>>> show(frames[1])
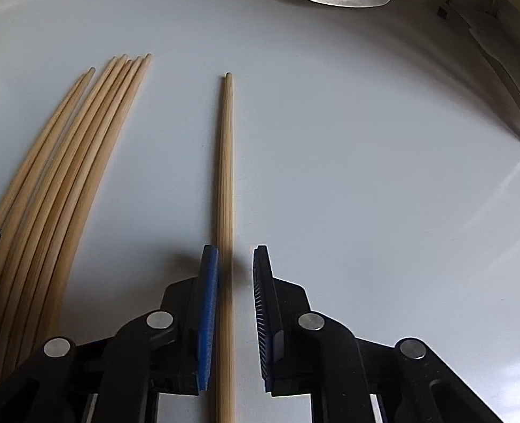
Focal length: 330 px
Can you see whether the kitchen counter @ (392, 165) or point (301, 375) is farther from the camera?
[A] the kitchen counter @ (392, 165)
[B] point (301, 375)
A
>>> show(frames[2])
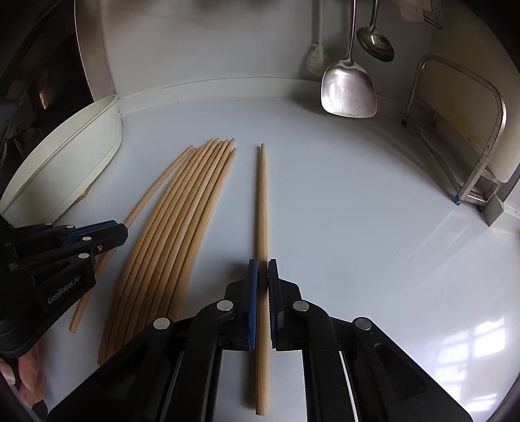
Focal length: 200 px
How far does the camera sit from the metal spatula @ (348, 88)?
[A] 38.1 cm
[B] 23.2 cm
B
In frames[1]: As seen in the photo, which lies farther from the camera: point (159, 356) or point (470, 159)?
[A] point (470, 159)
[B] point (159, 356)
A
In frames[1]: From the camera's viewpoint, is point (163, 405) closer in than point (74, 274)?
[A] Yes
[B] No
A
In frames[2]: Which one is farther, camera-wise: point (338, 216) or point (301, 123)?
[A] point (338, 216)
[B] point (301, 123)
B
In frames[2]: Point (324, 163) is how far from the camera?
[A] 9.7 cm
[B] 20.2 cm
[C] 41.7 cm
B
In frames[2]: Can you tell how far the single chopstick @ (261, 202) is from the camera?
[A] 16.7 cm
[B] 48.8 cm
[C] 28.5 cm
A
